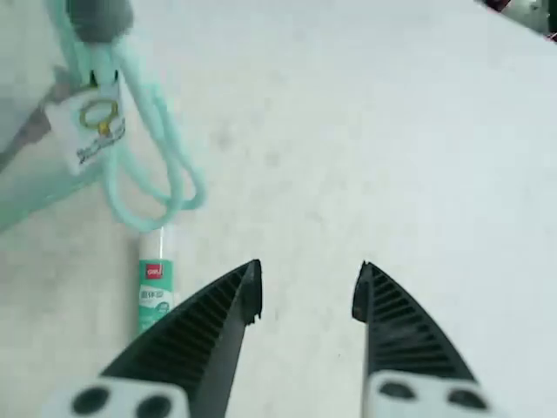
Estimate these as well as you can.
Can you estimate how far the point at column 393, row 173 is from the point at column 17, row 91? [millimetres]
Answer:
Around 261 millimetres
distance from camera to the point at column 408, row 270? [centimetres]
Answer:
Around 26.8 centimetres
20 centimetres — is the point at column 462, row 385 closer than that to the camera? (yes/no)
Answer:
Yes
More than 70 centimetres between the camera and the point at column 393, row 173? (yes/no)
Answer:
No
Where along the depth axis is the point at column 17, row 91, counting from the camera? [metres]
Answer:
Around 0.252 metres
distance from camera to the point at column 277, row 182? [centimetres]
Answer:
Around 27.0 centimetres
